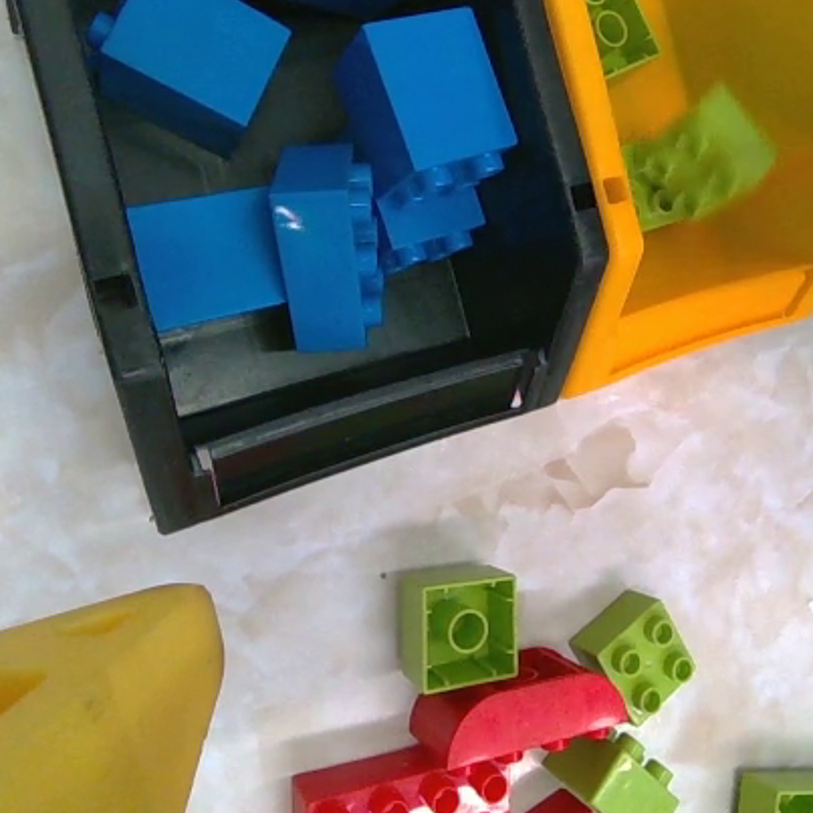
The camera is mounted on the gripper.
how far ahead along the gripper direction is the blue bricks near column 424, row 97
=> 14 centimeters ahead.
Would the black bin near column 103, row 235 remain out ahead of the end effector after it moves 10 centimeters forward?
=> No
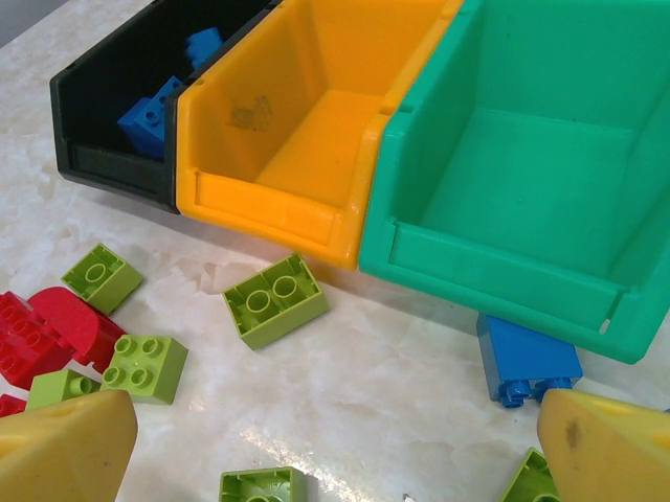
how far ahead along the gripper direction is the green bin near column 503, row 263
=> 8 centimeters ahead.
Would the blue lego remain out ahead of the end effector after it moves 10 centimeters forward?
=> No
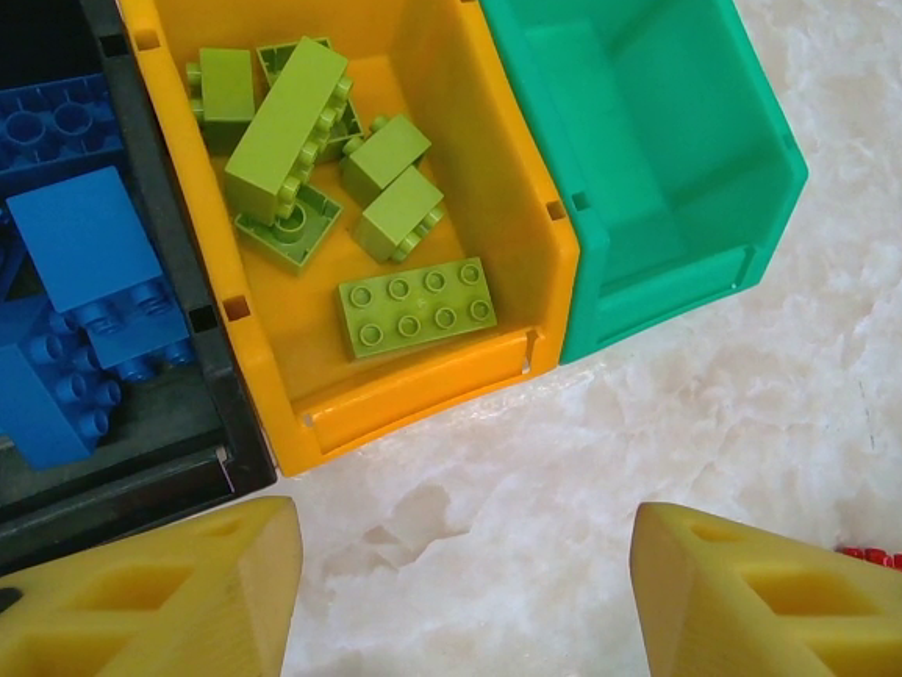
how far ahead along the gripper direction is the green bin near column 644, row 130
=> 27 centimeters ahead.
